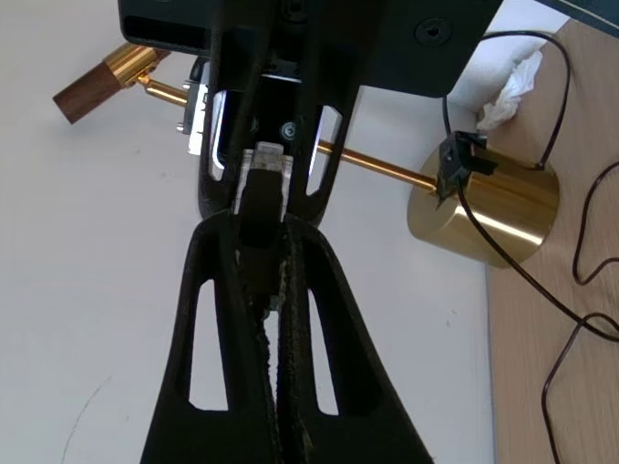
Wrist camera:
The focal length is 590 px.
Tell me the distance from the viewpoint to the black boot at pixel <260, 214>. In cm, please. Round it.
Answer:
13 cm
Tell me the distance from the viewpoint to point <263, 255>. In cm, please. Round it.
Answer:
12 cm
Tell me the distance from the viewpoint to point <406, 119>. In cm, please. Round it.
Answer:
84 cm
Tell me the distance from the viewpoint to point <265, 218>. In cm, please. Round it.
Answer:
13 cm
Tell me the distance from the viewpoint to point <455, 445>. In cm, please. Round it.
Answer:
59 cm
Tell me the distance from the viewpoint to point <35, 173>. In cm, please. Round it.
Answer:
57 cm
